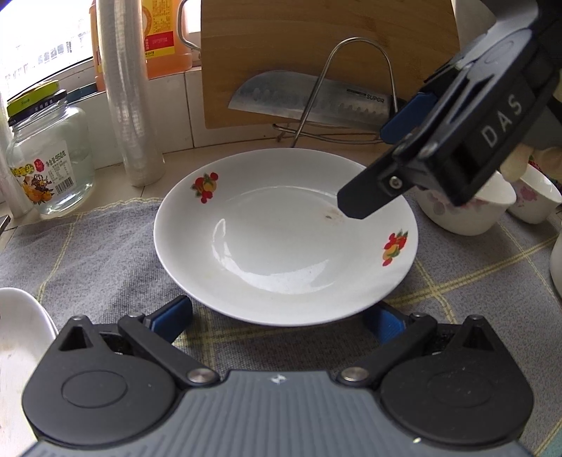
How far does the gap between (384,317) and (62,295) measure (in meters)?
0.221

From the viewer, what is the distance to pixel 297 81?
0.738ft

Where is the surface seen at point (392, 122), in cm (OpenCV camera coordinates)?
(8.9, -8.9, 17.7)

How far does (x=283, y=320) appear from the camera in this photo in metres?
0.112

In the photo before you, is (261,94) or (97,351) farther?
(261,94)

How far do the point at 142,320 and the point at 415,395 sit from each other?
0.345ft

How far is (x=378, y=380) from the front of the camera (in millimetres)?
56

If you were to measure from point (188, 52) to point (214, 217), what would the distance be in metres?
0.243

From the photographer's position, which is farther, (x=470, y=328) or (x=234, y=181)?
(x=234, y=181)

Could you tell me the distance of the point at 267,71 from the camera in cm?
22.3

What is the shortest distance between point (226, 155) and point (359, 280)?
233 millimetres

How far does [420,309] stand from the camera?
0.149 m

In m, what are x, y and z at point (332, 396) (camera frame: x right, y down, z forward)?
(0.012, 0.035, 0.049)

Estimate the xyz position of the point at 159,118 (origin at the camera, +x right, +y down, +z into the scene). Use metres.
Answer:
(-0.155, -0.155, 0.294)

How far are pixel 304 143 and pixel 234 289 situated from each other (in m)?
0.246

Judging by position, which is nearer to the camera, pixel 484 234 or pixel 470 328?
pixel 470 328

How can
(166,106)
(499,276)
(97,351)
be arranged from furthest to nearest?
(166,106) > (499,276) > (97,351)

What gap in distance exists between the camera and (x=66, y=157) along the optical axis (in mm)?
203

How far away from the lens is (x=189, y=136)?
32.3cm

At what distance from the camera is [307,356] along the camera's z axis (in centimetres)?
13.1

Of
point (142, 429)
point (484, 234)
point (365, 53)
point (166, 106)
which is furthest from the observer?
point (166, 106)

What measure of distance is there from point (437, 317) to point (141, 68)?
12.99 inches

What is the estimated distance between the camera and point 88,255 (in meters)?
0.182
